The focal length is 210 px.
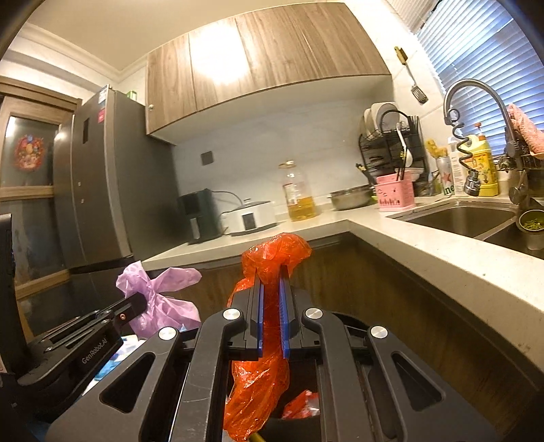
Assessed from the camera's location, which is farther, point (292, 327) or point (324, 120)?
point (324, 120)

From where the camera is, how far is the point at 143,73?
1376 mm

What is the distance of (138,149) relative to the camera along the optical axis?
100.0 centimetres

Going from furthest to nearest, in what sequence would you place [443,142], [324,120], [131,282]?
[324,120] > [443,142] > [131,282]

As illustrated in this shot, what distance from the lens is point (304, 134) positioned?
1.318 m

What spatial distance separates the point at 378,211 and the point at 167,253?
102.6cm

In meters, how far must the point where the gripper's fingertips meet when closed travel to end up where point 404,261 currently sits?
0.318

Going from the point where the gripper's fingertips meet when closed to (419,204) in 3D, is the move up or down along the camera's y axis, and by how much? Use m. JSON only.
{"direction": "up", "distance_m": 0.105}

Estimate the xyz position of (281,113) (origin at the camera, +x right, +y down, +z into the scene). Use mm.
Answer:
(77, -756, 1315)

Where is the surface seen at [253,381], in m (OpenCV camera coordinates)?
(-0.012, 0.107, 0.111)

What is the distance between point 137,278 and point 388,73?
1.443 metres

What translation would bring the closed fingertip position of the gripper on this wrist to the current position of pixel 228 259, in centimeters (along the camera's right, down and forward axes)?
(-17.7, 12.1, 73.9)

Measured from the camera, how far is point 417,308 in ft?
1.066

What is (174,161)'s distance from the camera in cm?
142.2

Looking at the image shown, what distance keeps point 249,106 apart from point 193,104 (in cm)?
34.1

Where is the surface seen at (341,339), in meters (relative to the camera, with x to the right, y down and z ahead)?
(0.026, 0.043, 0.065)

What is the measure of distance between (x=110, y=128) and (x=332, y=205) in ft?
4.576

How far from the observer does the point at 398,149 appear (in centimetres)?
110.5

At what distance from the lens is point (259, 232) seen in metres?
1.033

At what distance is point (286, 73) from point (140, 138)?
928 millimetres

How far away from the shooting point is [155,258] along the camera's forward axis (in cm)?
93.4

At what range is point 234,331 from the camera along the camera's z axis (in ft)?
0.249

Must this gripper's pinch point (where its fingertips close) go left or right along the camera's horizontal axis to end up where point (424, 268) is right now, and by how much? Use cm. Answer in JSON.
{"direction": "right", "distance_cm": 23.5}

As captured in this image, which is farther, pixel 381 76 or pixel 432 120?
pixel 381 76

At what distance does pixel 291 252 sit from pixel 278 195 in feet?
4.142

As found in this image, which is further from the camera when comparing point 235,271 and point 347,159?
point 347,159

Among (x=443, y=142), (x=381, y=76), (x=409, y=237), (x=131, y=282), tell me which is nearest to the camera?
(x=131, y=282)
